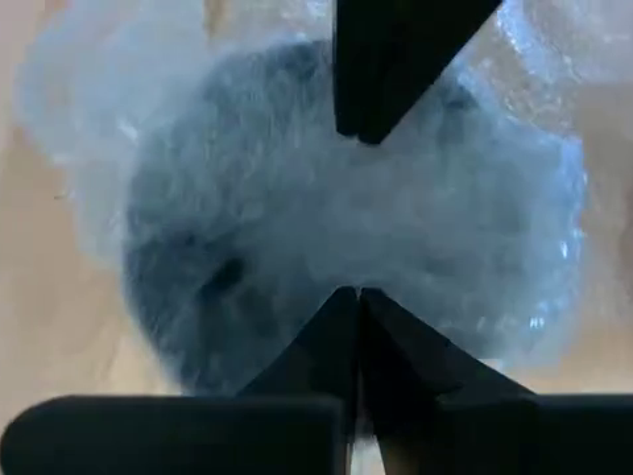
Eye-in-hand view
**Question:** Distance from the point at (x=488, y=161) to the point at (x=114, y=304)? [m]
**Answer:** About 0.135 m apart.

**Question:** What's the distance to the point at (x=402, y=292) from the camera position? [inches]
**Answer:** It's 4.4 in away.

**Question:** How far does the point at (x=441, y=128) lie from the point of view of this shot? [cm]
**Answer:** 11.4 cm, roughly.

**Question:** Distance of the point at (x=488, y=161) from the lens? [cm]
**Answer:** The depth is 11.3 cm.

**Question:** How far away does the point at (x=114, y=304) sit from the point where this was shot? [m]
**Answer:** Around 0.157 m.

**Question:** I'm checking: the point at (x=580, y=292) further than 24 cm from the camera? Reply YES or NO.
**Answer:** NO

